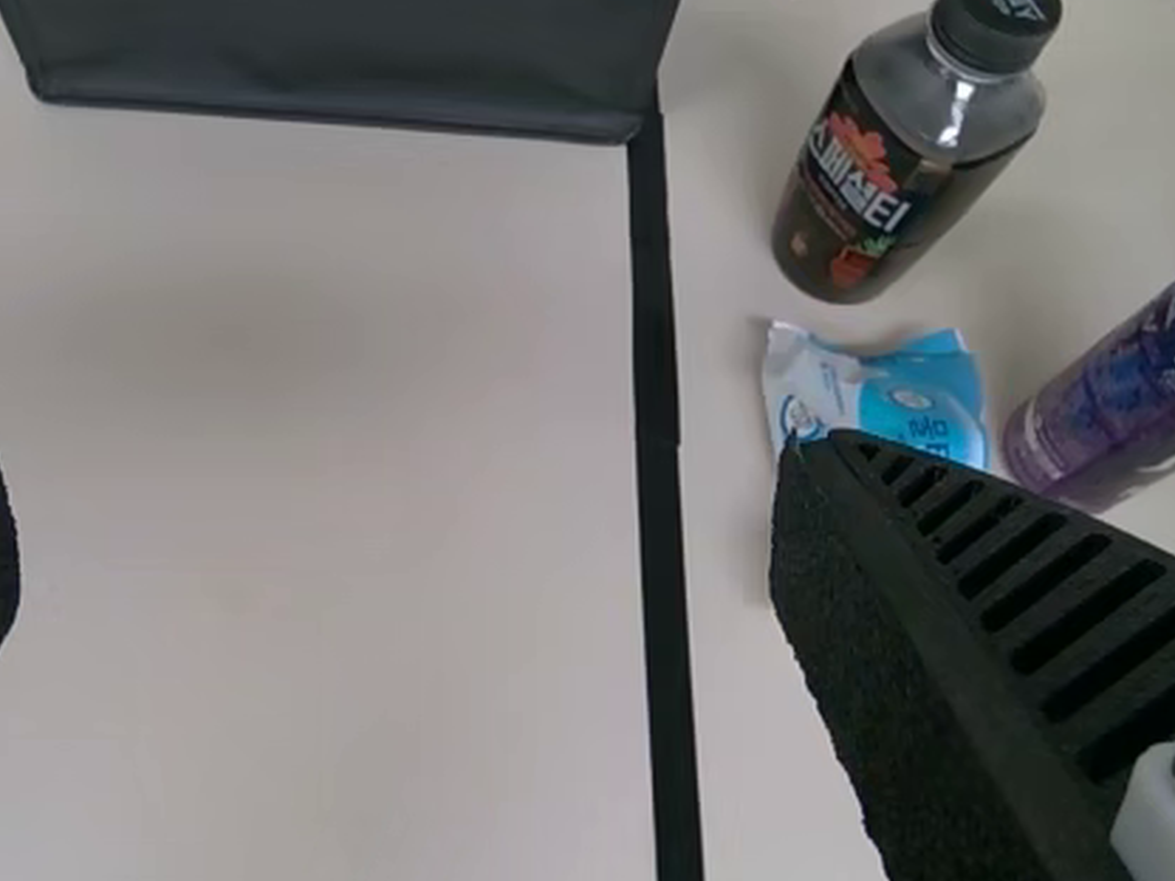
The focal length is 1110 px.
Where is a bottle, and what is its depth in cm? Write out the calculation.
Pixel: (933, 105)
Edge pixels: (847, 63), (984, 189)
Apparent span = sqrt((984 - 847)**2 + (189 - 63)**2) = 186 px
Actual span ~ 7.2 cm
Depth = focal length * actual span / apparent span = 1110 * 7.2 / 186 = 43.0 cm
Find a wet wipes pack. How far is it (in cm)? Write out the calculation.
Pixel: (913, 393)
Edge pixels: (762, 389), (982, 400)
Apparent span = sqrt((982 - 762)**2 + (400 - 389)**2) = 220 px
Actual span ~ 8.8 cm
Depth = focal length * actual span / apparent span = 1110 * 8.8 / 220 = 44.4 cm
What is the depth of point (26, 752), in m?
0.405
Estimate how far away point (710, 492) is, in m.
0.470
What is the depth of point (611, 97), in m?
0.522
